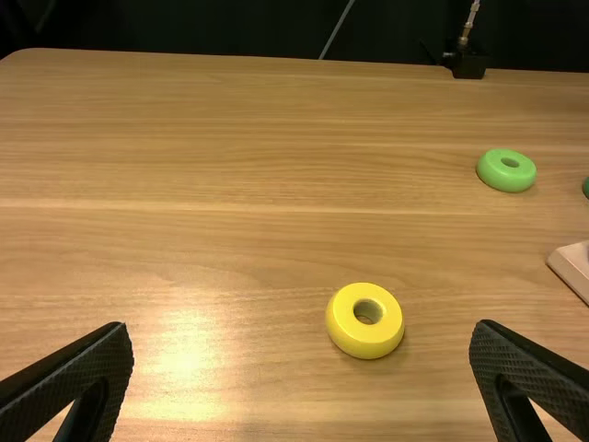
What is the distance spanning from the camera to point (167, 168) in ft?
1.128

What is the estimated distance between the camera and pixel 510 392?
6.9 centimetres

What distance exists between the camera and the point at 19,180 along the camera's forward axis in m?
0.321

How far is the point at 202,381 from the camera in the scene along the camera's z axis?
20.3 cm

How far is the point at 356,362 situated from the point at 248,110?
1.057ft

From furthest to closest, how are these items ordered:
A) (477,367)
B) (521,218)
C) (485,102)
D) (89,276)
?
(485,102) > (521,218) > (89,276) > (477,367)

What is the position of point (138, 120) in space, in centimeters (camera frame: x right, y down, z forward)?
(-18.1, -11.3, 40.7)

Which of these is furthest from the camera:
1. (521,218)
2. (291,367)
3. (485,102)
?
(485,102)

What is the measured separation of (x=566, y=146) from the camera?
1.357 ft

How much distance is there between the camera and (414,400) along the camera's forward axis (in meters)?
0.201

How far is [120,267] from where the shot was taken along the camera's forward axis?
0.844ft

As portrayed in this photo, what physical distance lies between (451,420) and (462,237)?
0.493 ft

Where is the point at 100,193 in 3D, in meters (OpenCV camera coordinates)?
(-0.172, -0.022, 0.313)

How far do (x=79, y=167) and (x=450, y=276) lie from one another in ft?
1.124

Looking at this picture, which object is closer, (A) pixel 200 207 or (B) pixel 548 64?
(A) pixel 200 207

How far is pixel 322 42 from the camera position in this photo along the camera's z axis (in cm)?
58.8

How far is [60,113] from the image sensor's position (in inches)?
16.15

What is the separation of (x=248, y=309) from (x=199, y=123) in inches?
9.94

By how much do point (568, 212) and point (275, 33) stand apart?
0.479 meters

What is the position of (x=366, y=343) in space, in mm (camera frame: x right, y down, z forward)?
(39, 70, 204)

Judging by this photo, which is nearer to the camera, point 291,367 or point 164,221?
point 291,367

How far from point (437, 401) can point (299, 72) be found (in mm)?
464

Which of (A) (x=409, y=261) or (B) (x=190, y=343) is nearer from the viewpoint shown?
(B) (x=190, y=343)
